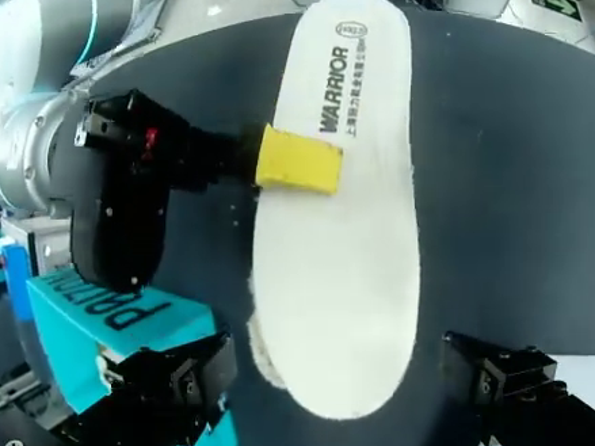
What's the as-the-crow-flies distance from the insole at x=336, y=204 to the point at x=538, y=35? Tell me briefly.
That's roughly 33.4 cm.
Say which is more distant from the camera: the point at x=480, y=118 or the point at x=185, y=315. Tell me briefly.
It's the point at x=185, y=315.
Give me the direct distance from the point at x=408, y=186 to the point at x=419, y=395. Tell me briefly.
Roughly 28.8 cm.
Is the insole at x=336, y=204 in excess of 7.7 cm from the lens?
yes
